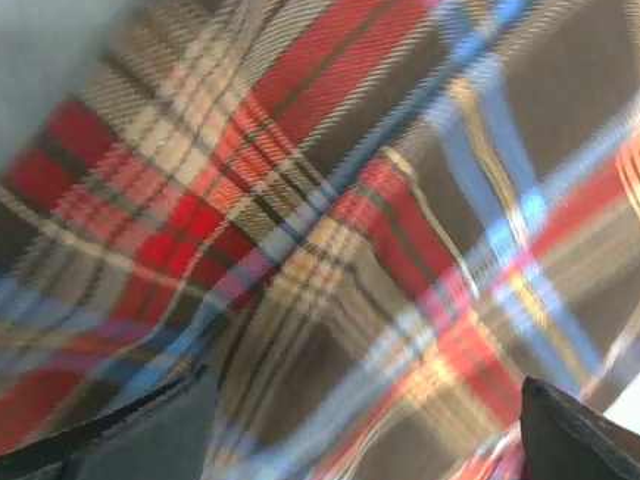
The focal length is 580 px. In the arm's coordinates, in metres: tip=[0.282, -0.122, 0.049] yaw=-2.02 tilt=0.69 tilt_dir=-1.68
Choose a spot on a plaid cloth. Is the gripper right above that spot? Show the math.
Plaid cloth: at (386, 189)
Spot straight below the gripper: (313, 333)
Gap right in the picture ≈ 0.023 m
Gap up in the picture ≈ 0.039 m
Picture right, in the arm's axes = (cos(yaw), sin(yaw)) = (cos(-2.02), sin(-2.02)) = (-0.434, -0.901)
Picture up, in the arm's axes = (-sin(yaw), cos(yaw)) = (0.901, -0.434)
Move = gap right · picture right + gap up · picture up = 0.023 · (-0.434, -0.901) + 0.039 · (0.901, -0.434) = (0.025, -0.038) m
Goal = tip + move = (0.282, -0.122) + (0.025, -0.038) = (0.307, -0.160) m
Distance to move = √(0.025² + (-0.038)²) = 0.045 m
Lined up (within 0.02 m)? 0.045 ≥ 0.02, so no
